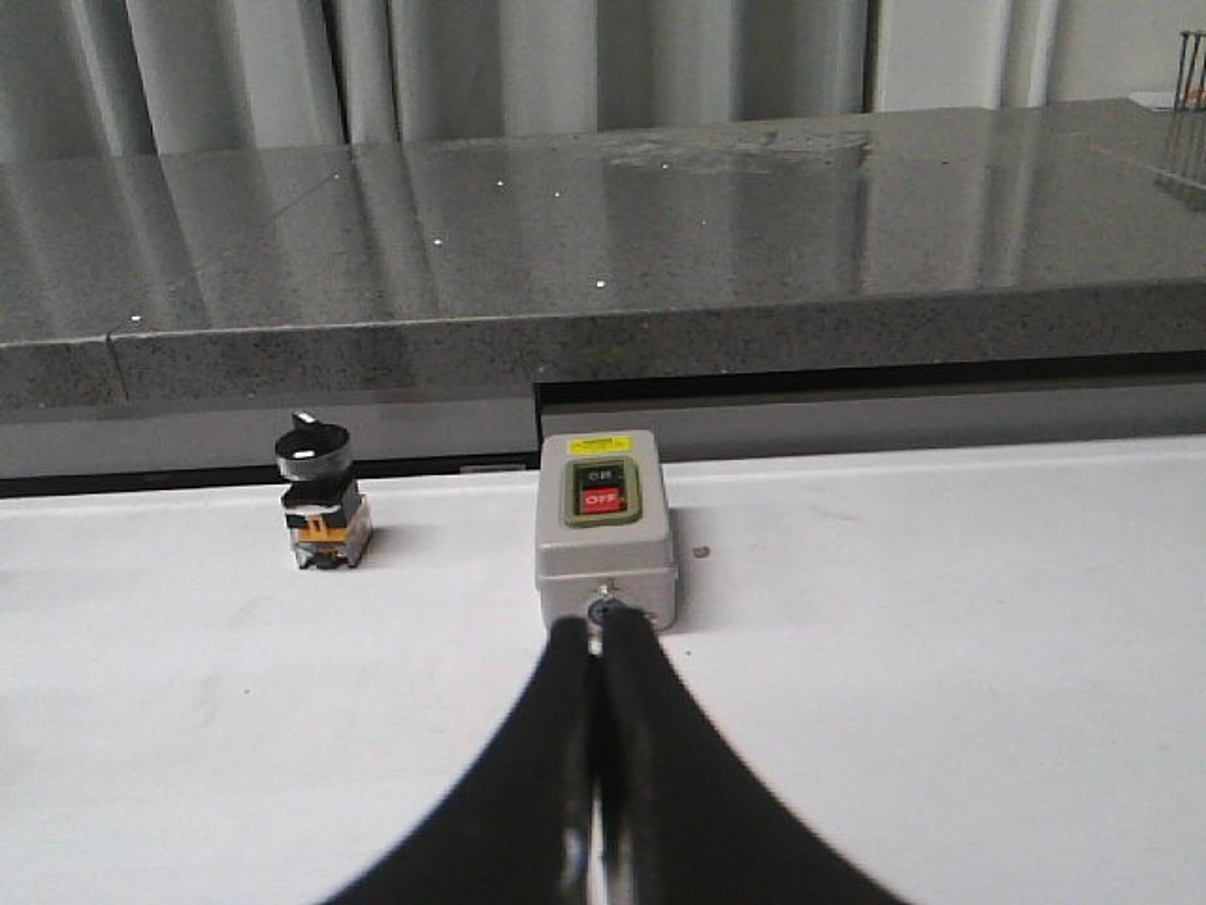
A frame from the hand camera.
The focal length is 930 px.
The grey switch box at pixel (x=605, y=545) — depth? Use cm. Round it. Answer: 38 cm.
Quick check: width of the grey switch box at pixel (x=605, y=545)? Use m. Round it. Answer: 0.06 m.
